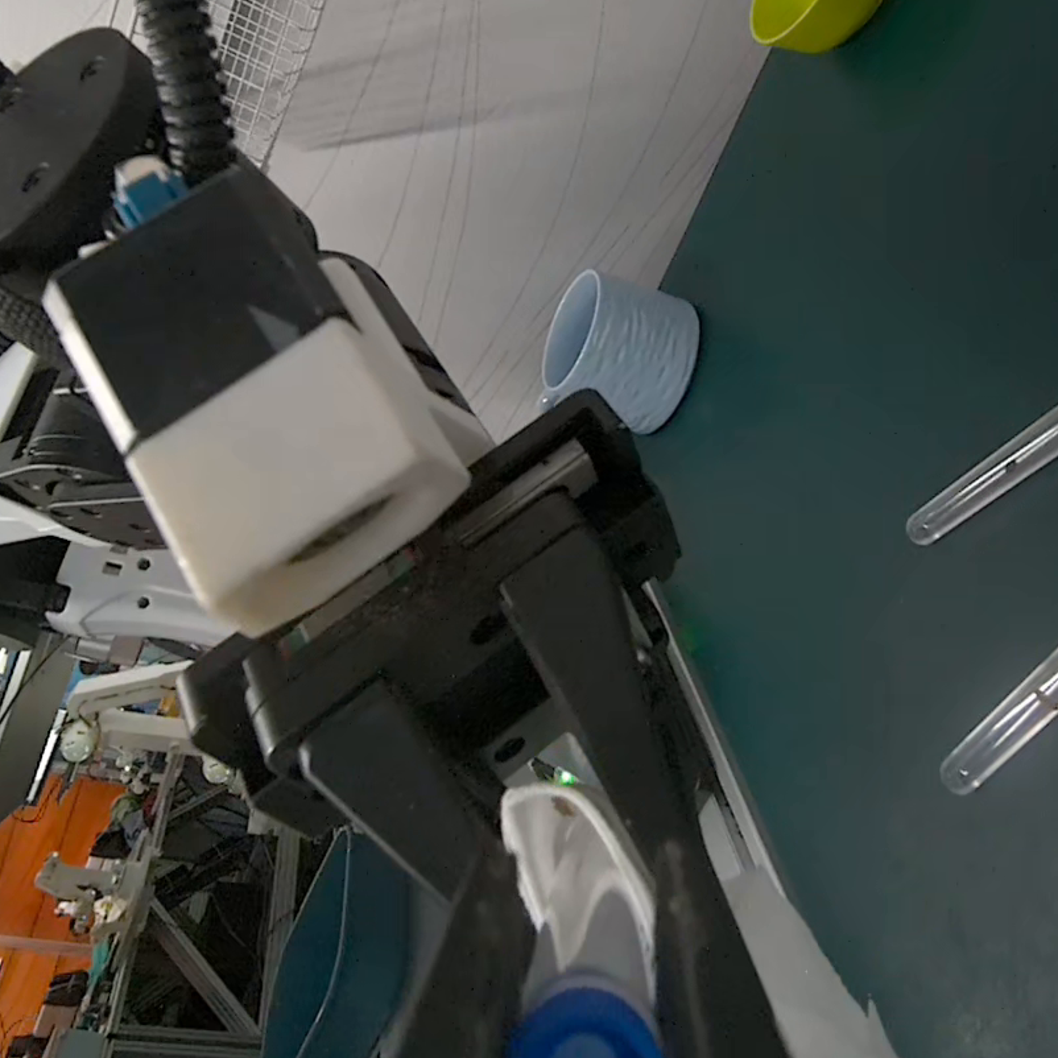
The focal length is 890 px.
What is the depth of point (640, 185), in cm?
73.3
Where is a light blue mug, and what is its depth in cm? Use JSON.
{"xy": [628, 333], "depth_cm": 62.0}
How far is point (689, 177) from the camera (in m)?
0.737
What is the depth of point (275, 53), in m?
0.642
